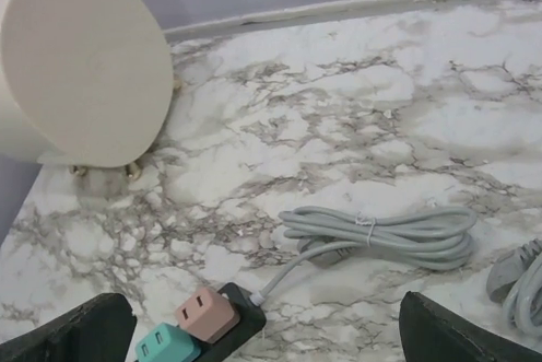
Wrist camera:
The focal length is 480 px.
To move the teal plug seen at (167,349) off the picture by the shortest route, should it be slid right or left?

Left

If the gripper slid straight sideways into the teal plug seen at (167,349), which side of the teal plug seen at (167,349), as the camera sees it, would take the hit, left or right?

Right

